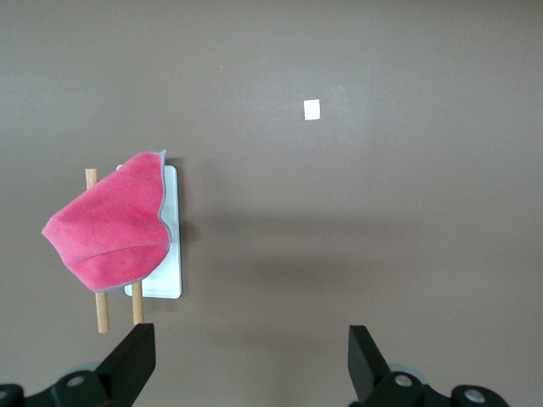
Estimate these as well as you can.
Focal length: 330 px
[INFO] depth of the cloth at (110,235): 44cm.
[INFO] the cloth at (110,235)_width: 16cm.
